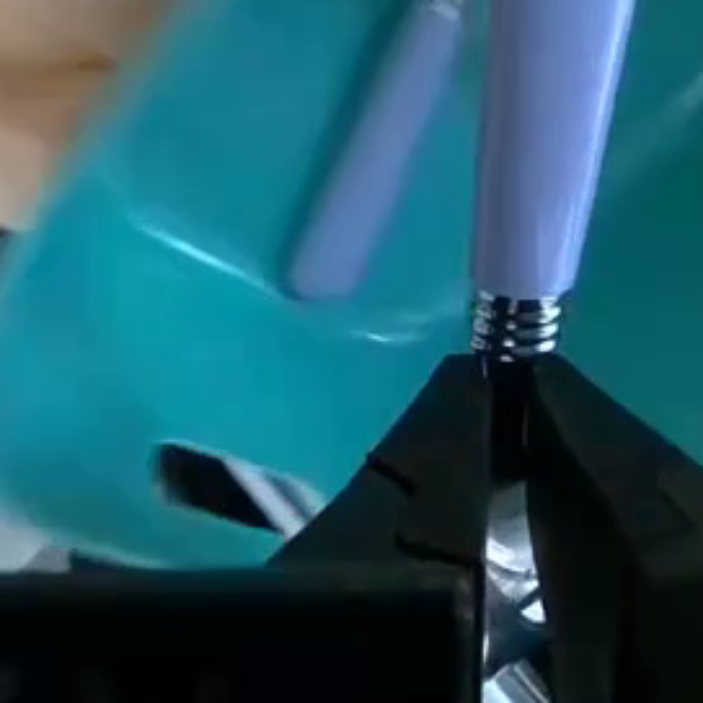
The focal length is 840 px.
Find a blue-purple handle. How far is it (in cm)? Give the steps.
Position in the image: (365, 179)
Endpoints: (356, 124), (415, 151)
Size in the image = √((415 − 356)² + (151 − 124)²) = 65 px
True size ≈ 1.6 cm
Distance = focal length × true size / size in the image = 840 × 1.6 / 65 = 20.7 cm
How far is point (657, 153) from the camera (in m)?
0.225
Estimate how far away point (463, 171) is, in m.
0.214
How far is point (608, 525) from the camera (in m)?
0.065
